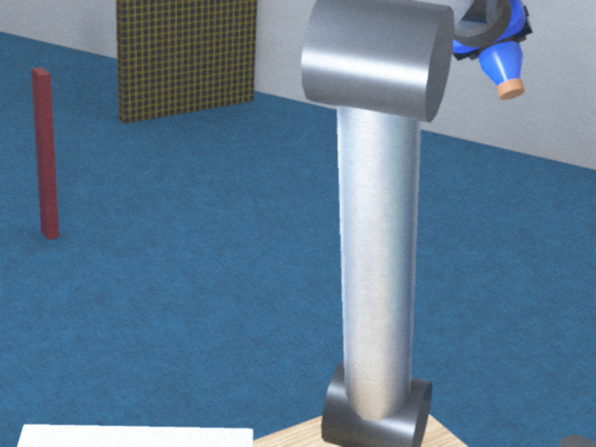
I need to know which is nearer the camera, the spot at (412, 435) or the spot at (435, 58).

spot at (435, 58)

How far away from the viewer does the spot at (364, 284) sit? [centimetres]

85.4

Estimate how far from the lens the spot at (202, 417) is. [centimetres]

222.4

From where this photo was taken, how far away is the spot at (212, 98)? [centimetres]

378.0

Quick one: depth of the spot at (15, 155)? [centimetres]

334.5

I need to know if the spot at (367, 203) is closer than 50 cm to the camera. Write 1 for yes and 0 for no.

0

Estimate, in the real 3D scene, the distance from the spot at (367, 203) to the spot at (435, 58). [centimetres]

13.5

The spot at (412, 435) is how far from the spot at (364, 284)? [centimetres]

18.6

